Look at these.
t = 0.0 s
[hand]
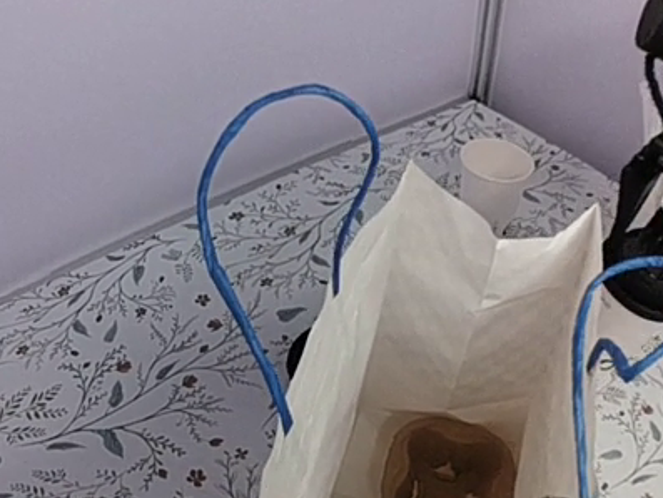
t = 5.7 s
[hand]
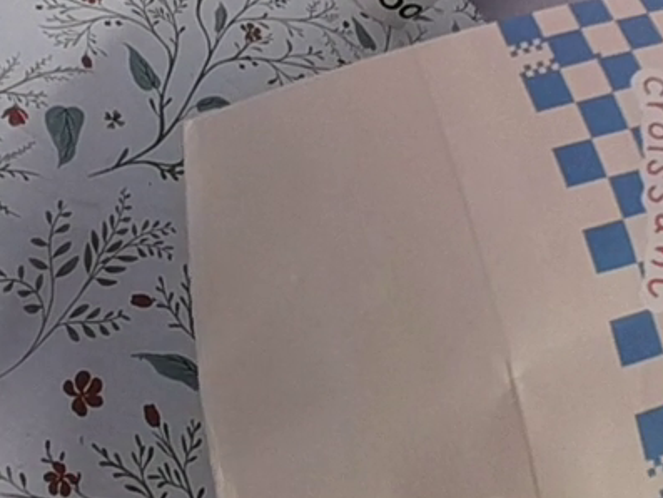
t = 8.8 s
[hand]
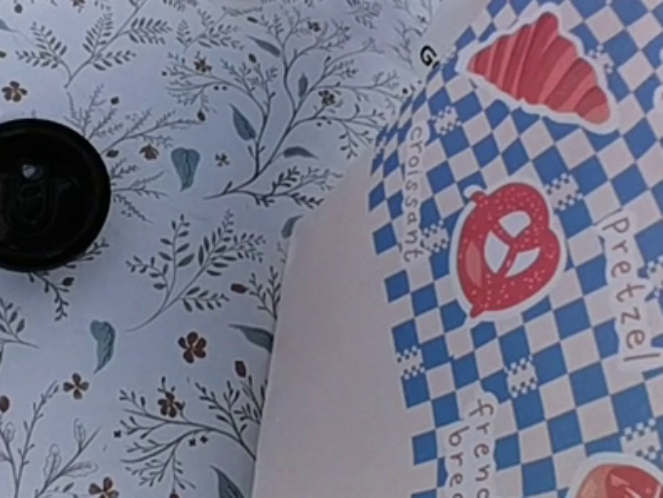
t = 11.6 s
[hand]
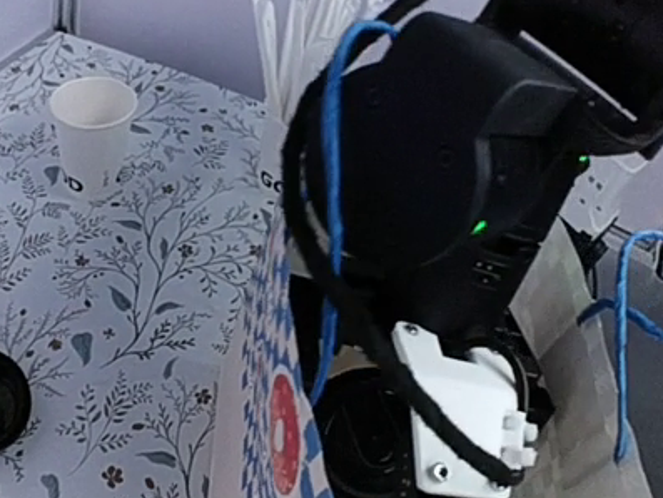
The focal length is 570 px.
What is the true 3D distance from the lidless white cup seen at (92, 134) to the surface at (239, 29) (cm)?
36.1 centimeters

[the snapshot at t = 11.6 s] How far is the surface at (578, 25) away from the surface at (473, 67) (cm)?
7.4 centimeters

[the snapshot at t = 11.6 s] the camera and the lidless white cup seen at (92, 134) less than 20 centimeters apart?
No

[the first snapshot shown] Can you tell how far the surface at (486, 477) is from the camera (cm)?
43.0 centimeters

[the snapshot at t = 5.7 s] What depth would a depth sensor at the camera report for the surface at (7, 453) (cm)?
17.7 centimeters

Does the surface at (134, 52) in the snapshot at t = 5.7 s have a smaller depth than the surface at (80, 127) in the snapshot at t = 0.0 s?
Yes

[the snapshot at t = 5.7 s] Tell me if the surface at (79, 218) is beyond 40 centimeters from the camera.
No

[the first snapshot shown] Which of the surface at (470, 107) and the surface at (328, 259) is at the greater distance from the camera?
The surface at (470, 107)

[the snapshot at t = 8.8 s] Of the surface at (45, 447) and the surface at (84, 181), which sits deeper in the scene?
The surface at (84, 181)

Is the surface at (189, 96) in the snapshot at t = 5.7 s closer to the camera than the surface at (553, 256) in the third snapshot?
No

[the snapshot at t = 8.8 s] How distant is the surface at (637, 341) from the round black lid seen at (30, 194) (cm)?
29.6 centimeters

